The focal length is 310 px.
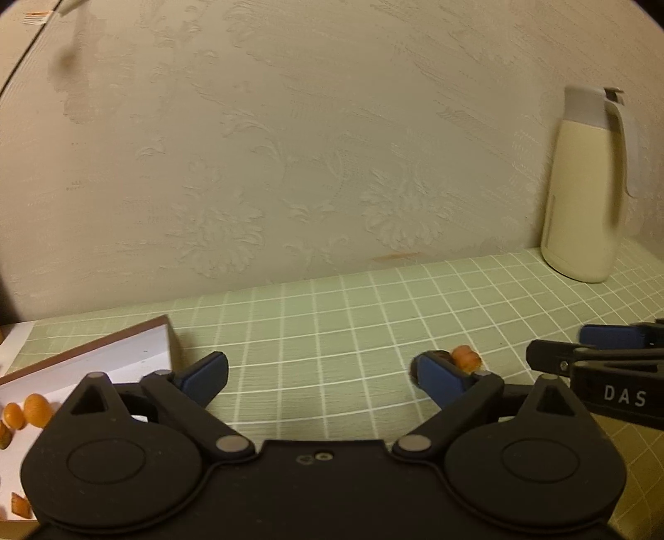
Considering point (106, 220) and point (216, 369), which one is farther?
point (106, 220)

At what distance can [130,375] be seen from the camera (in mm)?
275

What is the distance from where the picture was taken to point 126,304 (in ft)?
1.382

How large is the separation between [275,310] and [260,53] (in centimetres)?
30.4

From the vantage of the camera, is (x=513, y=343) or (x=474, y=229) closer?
(x=513, y=343)

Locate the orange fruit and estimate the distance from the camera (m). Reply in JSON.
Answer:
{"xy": [466, 357], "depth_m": 0.235}

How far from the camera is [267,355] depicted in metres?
0.296

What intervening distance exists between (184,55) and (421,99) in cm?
29.4

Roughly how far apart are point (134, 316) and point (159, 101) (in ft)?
0.932

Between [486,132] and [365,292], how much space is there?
0.274 m

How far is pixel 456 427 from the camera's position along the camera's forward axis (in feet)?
0.211

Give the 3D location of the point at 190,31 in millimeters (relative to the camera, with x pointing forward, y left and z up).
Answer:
(249, 161, 294)

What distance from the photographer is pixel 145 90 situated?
0.278 m

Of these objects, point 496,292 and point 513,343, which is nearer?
point 513,343

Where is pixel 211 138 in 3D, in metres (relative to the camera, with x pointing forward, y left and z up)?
(0.324, 0.137, 0.170)

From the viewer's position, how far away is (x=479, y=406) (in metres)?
0.072

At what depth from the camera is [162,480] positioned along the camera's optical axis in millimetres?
44

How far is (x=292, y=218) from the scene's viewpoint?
1.272 feet
